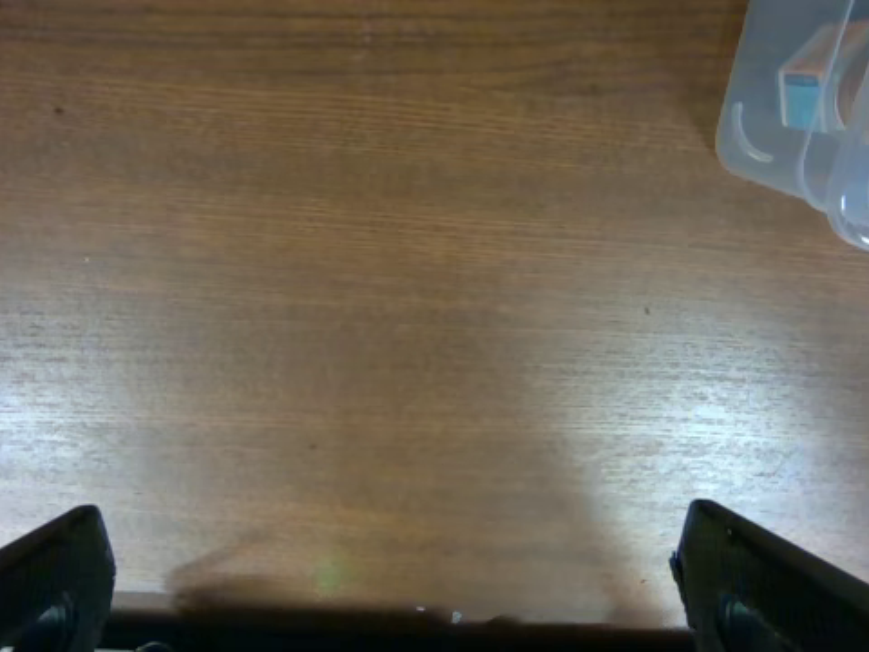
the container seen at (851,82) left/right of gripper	Right
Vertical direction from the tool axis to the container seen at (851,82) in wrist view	Up
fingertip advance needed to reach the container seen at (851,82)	11.1 cm
